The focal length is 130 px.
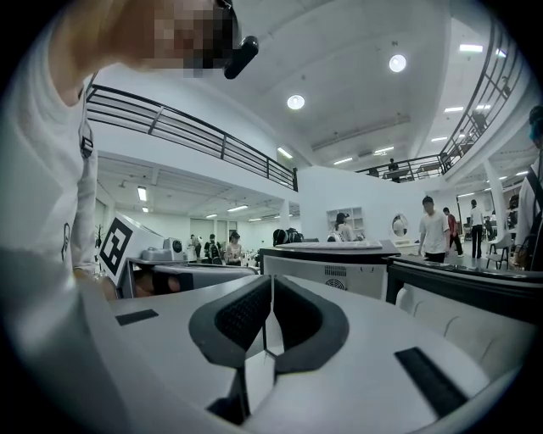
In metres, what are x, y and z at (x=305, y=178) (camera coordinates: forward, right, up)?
(4.509, 1.220, 1.281)

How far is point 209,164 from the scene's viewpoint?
2198 millimetres

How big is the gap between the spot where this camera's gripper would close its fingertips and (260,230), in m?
6.655

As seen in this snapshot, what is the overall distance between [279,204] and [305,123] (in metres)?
3.633

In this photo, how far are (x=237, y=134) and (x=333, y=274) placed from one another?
3862 millimetres

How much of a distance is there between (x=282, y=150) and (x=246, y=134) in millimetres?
2184

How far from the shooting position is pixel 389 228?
2.683 metres

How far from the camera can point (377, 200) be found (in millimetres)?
2964

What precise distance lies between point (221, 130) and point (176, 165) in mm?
1490

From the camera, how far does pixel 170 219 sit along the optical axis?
520.4 cm

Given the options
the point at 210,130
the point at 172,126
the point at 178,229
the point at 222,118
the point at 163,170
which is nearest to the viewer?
the point at 172,126

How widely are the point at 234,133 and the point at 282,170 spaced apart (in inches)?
83.04

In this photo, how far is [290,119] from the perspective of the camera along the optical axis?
4414mm

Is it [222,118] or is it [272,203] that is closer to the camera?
[222,118]

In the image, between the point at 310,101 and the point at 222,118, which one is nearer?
the point at 222,118

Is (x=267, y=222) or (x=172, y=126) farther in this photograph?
(x=267, y=222)

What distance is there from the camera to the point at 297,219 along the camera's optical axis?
5546 mm

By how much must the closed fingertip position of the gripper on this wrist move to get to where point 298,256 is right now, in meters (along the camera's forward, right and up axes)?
(0.246, 0.081, -0.070)

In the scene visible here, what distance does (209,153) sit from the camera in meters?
2.447

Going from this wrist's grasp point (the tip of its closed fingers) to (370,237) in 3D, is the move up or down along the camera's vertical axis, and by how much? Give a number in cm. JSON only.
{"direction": "down", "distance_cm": 60.4}

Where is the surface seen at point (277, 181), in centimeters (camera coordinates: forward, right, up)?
(421.6, 18.3, 106.2)

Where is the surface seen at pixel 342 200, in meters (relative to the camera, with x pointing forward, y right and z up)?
(3.566, 2.099, 0.391)

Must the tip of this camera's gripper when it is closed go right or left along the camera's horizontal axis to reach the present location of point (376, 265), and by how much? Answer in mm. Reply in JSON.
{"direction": "right", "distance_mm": 226}

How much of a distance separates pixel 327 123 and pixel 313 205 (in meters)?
3.697

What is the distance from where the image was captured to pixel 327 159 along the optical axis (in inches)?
280.30

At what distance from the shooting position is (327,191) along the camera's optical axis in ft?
12.769

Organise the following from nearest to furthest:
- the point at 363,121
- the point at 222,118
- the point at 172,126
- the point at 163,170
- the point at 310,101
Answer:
the point at 172,126 → the point at 163,170 → the point at 222,118 → the point at 310,101 → the point at 363,121
